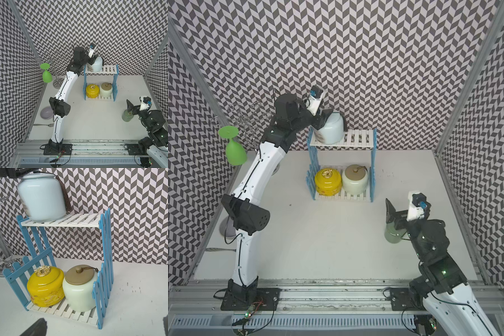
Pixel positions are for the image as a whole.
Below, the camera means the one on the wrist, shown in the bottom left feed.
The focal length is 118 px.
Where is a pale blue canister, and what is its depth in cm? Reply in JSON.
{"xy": [41, 197], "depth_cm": 32.2}
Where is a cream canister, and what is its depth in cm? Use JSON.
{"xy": [79, 294], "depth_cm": 36.0}
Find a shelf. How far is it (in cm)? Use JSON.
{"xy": [77, 219], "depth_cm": 35.2}
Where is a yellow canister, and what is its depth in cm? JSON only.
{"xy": [46, 287], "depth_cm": 38.7}
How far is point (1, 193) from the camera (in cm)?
64.2
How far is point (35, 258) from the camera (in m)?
0.465
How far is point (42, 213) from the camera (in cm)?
33.9
